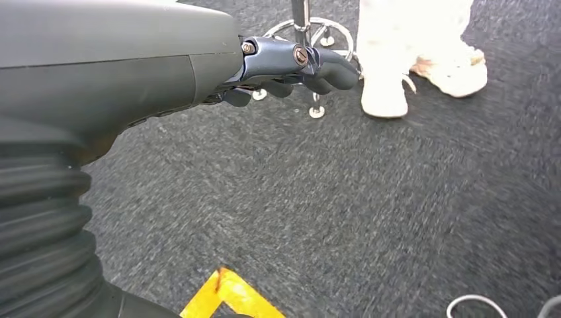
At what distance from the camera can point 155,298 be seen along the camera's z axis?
0.732 metres

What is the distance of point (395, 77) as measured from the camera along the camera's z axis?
2.829 ft
